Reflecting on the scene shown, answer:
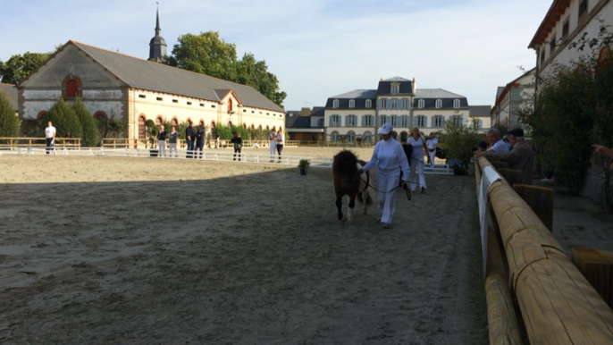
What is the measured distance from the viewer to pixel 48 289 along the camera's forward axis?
4887 mm

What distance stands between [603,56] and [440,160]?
19560 millimetres

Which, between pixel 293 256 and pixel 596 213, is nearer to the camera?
pixel 293 256

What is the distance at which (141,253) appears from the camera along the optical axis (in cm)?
648

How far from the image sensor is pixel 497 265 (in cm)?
399

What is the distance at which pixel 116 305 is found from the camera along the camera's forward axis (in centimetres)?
454

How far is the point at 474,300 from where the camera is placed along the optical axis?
4848 millimetres

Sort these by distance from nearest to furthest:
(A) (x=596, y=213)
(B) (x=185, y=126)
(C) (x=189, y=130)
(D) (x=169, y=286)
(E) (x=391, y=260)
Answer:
(D) (x=169, y=286)
(E) (x=391, y=260)
(A) (x=596, y=213)
(C) (x=189, y=130)
(B) (x=185, y=126)

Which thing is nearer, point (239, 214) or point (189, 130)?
point (239, 214)

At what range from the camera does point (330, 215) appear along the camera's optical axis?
9930mm

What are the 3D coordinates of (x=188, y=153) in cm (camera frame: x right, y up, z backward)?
(-652, 107, -2702)

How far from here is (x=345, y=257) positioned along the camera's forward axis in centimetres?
660

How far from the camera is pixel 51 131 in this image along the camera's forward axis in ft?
93.2

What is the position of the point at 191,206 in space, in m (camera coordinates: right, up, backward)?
(-2.53, -0.74, -10.72)

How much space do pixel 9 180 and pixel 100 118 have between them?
102ft

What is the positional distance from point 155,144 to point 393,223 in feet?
126

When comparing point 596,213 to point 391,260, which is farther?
point 596,213

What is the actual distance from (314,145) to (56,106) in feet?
134

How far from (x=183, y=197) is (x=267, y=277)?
22.5ft

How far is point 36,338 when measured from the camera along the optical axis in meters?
3.73

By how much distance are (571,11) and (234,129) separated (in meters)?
43.7

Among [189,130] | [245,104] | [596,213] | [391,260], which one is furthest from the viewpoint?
[245,104]

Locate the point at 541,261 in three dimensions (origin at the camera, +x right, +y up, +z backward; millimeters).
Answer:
(891, -338, -1849)
